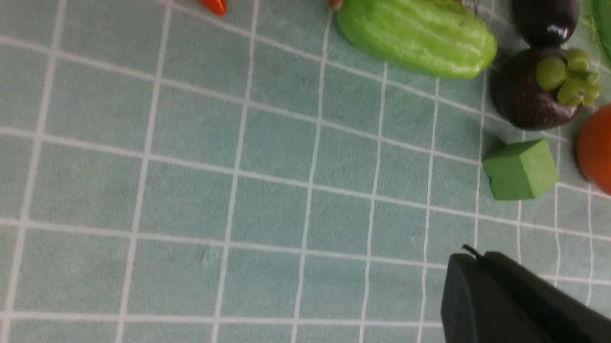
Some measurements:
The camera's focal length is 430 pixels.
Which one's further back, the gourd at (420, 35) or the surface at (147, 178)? The gourd at (420, 35)
